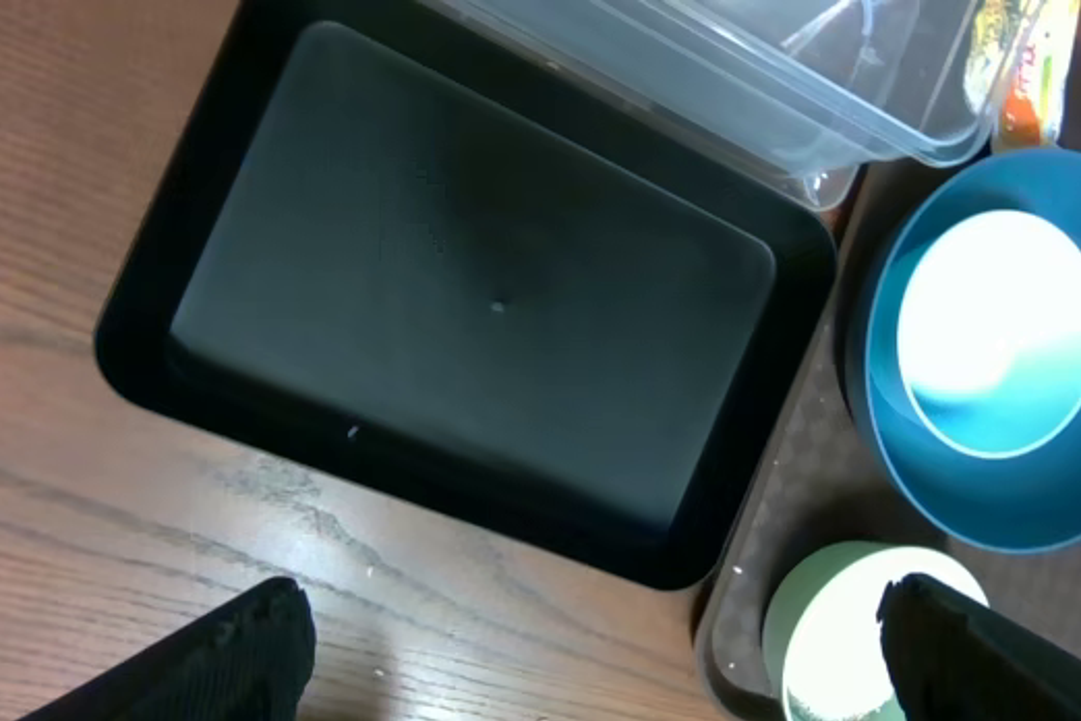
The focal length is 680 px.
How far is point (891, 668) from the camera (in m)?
0.091
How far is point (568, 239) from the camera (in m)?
0.323
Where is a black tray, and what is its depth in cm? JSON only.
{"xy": [460, 293], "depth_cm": 31.3}
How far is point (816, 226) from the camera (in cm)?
31.5
